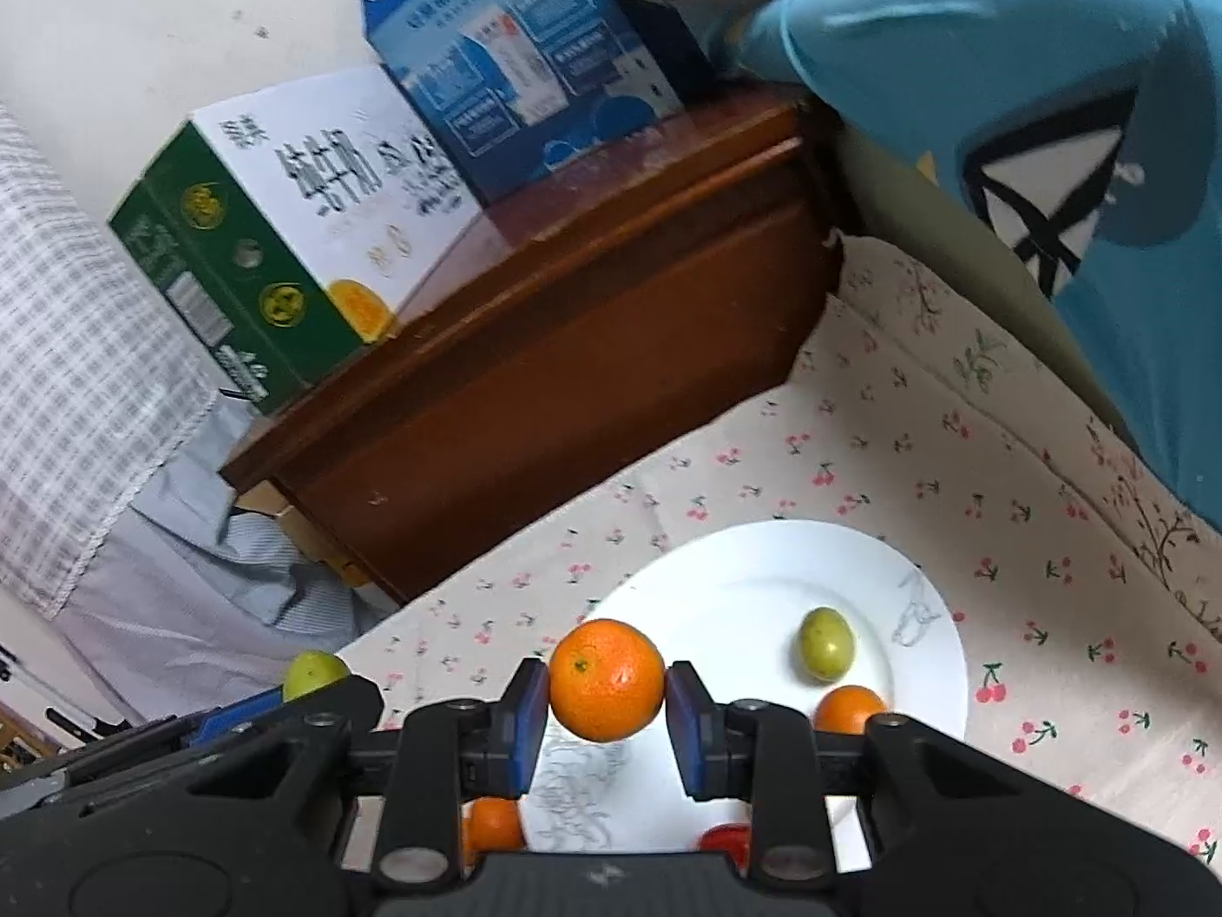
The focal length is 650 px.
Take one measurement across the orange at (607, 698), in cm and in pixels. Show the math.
Actual span ≈ 2.8 cm
Edge pixels: (607, 619), (607, 742)
Span in pixels = 742 - 619 = 123 px
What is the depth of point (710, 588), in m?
0.32
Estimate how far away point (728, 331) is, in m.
0.39
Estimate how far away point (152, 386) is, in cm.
58.7
